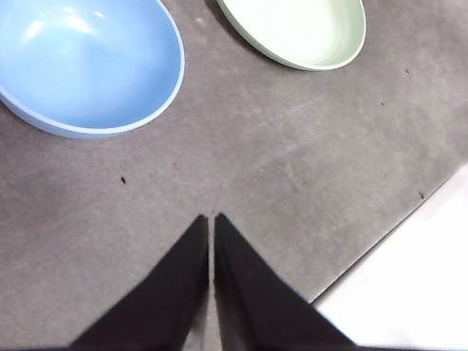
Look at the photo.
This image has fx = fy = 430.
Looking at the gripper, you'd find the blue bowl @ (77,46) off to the left in this shot.
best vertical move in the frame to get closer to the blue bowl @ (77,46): up
